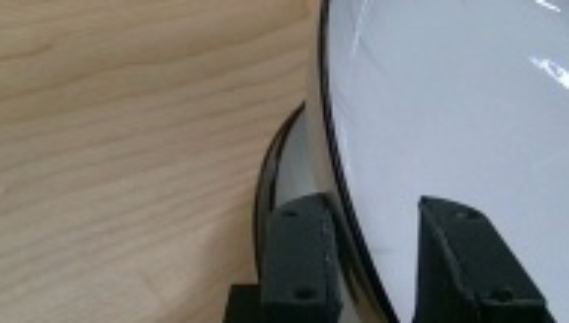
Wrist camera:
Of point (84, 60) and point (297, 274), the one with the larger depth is point (84, 60).
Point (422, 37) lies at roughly 173 mm from the camera.
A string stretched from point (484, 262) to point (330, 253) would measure 20 mm.
